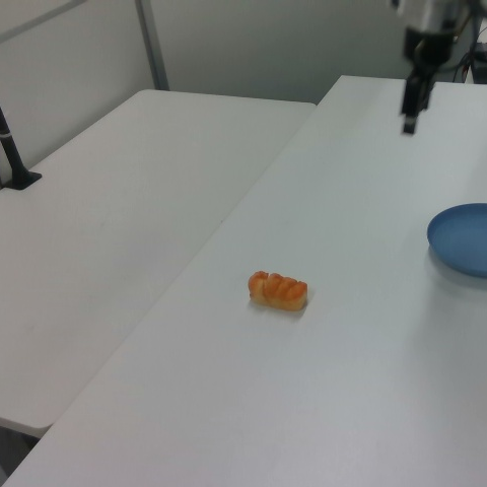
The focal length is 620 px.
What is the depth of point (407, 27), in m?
0.94
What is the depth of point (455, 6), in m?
0.88
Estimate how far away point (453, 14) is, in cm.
89.0
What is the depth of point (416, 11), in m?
0.90
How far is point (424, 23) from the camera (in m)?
0.90
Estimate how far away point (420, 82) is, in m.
0.94
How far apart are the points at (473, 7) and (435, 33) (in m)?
0.13
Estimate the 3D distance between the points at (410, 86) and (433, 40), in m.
0.07
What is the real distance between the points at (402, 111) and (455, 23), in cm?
14.6
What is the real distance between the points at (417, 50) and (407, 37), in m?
0.03
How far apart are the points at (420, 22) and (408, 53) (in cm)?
5.8
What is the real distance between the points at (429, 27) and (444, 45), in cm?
4.2
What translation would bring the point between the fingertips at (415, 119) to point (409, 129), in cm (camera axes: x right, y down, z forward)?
-1.8, 2.6, -4.6
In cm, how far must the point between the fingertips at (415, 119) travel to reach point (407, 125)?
6.0
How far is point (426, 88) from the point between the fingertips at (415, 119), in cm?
8.2
